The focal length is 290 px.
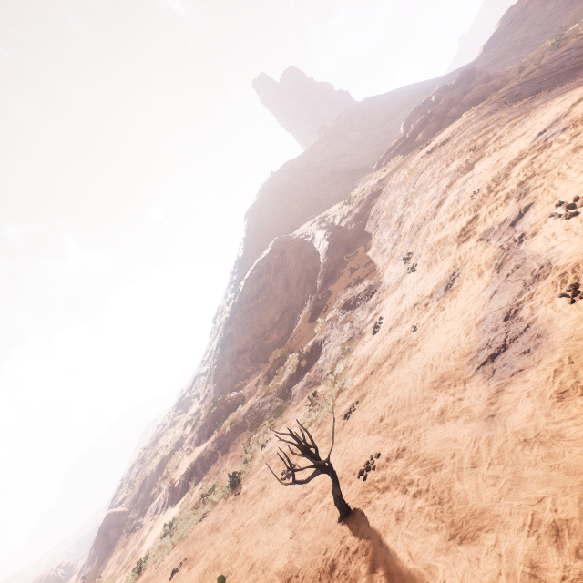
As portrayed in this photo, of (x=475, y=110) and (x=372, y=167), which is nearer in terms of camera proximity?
(x=475, y=110)

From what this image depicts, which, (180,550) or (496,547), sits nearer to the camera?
(496,547)

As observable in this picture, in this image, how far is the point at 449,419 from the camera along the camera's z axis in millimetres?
5074

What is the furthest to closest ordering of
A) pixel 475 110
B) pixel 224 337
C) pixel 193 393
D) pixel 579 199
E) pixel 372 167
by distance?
pixel 193 393 → pixel 372 167 → pixel 224 337 → pixel 475 110 → pixel 579 199

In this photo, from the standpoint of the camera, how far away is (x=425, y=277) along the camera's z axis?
1038 centimetres

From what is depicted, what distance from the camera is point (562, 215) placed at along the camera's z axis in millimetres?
6082

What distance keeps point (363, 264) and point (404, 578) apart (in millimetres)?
14122

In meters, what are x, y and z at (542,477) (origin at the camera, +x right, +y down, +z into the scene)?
(2.73, 2.03, 3.17)

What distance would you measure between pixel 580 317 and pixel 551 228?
116 inches

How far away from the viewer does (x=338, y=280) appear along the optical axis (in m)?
18.2

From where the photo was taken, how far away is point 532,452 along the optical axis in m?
3.50

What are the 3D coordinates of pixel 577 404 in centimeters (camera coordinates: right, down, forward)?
(341, 135, 347)

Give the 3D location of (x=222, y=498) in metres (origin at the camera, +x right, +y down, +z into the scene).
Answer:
(-3.12, 9.39, 13.20)

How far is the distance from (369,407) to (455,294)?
154 inches

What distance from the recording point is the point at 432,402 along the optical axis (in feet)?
19.3

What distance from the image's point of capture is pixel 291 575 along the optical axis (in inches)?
208

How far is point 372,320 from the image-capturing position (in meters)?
13.0

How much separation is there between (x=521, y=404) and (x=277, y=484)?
309 inches

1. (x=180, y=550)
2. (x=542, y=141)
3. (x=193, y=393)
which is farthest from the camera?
(x=193, y=393)

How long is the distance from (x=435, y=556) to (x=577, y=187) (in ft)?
25.1

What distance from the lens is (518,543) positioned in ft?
9.48

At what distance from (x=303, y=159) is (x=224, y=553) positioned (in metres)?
57.0
